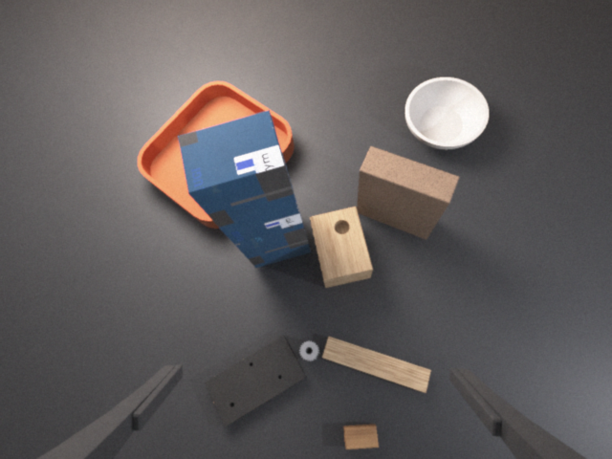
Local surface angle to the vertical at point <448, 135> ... 89°
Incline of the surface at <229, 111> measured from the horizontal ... 0°
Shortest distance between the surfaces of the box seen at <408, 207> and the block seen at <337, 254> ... 9 mm
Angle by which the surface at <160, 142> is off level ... 89°
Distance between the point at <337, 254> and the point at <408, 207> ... 96 mm
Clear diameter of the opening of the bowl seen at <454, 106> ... 96 mm
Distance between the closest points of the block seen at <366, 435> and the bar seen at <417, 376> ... 48 mm
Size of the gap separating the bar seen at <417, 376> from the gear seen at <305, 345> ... 5 mm
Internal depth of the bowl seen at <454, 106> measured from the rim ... 30 mm
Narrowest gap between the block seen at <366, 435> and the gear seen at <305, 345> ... 77 mm
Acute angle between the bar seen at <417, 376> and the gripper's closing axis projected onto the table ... 18°
